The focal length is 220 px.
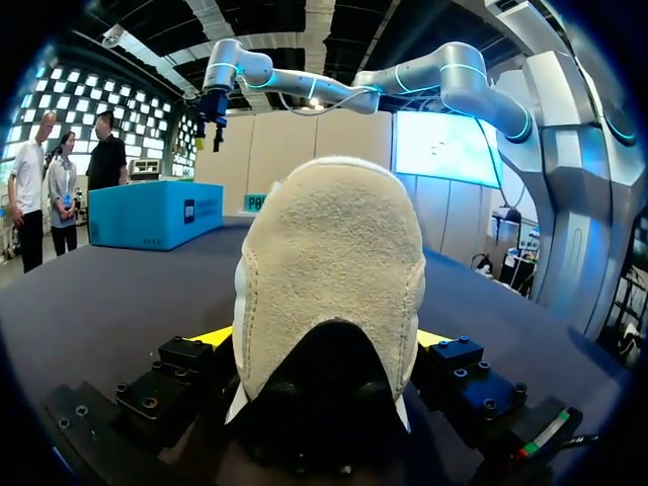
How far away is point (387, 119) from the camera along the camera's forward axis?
190.5cm

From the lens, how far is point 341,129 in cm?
203.8

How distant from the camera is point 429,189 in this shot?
218.5 centimetres

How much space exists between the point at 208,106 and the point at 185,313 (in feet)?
1.86

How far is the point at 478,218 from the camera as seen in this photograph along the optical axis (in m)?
2.04

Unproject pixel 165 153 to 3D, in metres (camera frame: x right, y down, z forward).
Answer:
(-4.454, -2.687, 4.433)

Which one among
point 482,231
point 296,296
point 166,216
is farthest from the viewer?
point 482,231

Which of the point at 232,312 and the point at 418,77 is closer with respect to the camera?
the point at 232,312

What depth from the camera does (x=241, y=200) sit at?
2.39 meters

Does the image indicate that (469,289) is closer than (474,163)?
Yes

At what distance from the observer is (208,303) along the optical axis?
0.20 metres

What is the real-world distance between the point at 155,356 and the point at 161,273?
0.602 feet

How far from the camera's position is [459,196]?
2.13 meters

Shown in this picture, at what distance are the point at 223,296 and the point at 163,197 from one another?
0.26 metres

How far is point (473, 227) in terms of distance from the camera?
212.5 cm

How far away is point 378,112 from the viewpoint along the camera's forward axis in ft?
6.25

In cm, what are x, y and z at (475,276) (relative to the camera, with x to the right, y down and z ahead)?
(30.2, 5.7, 34.2)

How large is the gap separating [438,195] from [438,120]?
0.93m

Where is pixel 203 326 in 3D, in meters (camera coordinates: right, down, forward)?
(-0.105, 0.069, 0.159)

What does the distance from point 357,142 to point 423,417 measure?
7.603 feet

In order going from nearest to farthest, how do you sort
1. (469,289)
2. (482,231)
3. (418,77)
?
(469,289) → (418,77) → (482,231)

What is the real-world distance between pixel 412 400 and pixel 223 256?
0.36 m

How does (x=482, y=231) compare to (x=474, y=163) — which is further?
(x=482, y=231)
